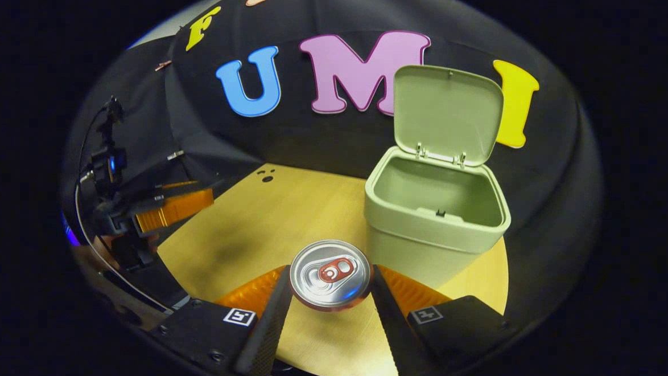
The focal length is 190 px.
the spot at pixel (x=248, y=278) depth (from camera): 38.1 centimetres
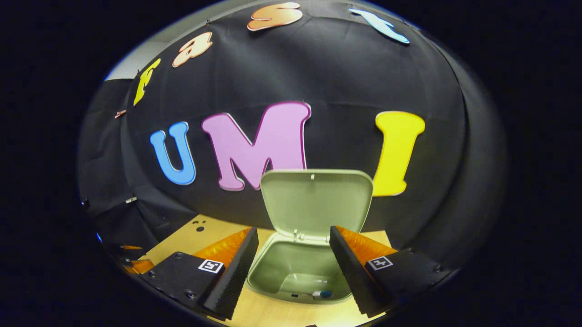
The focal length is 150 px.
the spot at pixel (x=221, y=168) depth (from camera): 45.9 centimetres
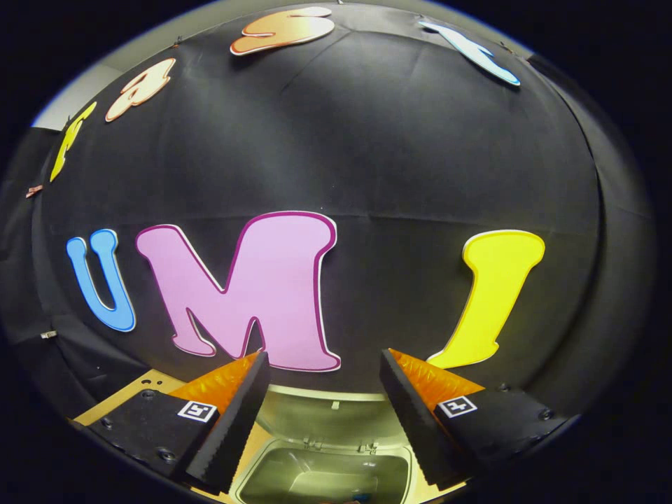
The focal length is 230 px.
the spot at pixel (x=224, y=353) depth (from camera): 34.0 centimetres
